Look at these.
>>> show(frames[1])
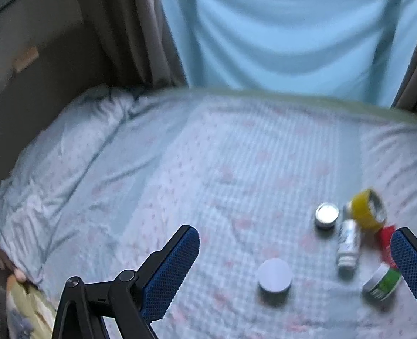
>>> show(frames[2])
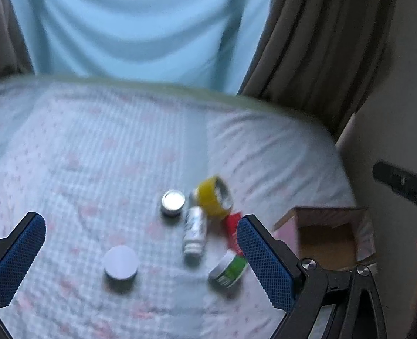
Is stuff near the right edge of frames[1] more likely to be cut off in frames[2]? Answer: No.
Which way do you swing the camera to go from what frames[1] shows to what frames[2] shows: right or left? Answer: Right.
